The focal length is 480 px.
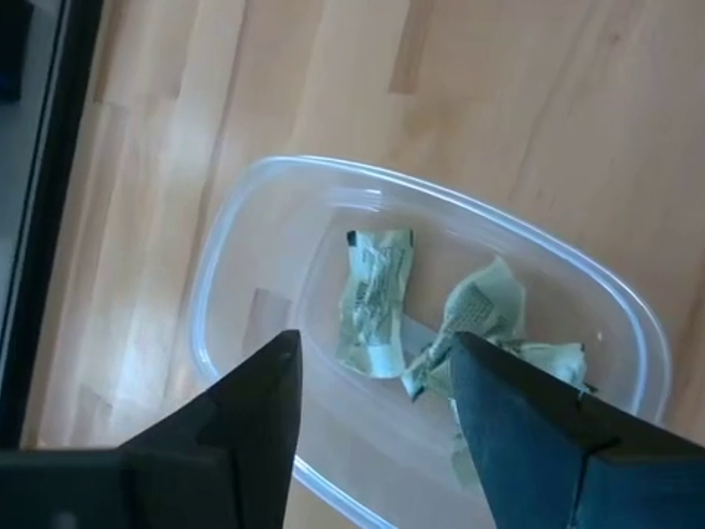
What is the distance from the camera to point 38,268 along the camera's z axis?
1.040 feet

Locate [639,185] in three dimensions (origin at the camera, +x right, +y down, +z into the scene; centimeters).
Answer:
(8.7, -2.4, 14.7)

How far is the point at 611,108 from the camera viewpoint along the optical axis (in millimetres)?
153

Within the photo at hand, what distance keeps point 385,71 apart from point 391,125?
0.077 feet

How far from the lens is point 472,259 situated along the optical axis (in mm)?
171

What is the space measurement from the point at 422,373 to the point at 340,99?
0.121 m

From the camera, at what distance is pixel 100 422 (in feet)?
0.911

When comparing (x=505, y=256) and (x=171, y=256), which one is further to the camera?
(x=171, y=256)

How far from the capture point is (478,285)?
5.79 inches

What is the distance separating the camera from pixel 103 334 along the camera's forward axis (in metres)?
0.280

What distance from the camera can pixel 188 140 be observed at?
251mm

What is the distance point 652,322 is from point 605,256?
0.023 metres

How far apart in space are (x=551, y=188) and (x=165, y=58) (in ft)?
0.729

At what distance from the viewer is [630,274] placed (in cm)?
14.7

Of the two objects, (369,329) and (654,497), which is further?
(369,329)

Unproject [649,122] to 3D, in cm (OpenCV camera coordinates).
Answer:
(9.0, -4.3, 14.7)

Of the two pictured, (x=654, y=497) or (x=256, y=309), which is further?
(x=256, y=309)
